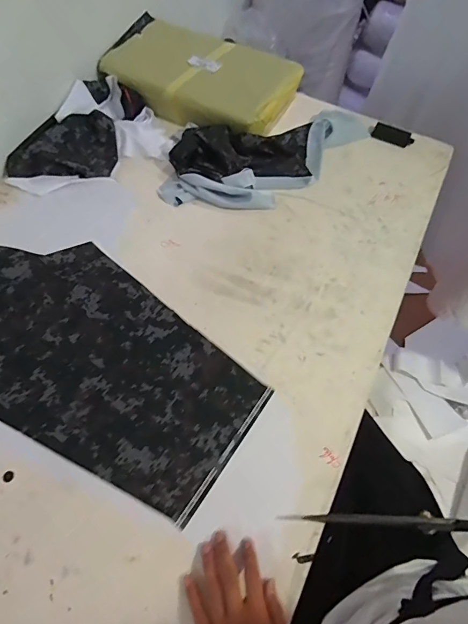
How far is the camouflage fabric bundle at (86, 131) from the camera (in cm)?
80.3
